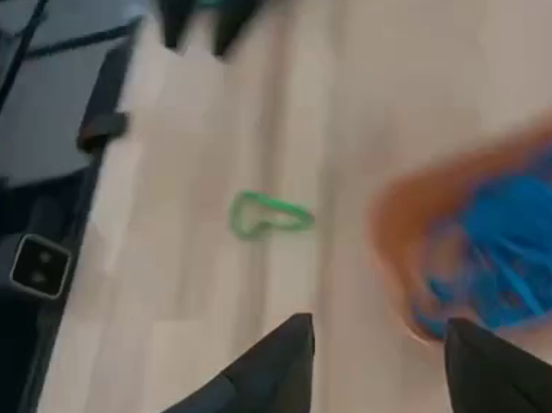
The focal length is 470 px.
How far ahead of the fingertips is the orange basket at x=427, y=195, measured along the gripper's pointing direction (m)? 0.188
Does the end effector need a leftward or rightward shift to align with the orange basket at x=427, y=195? right
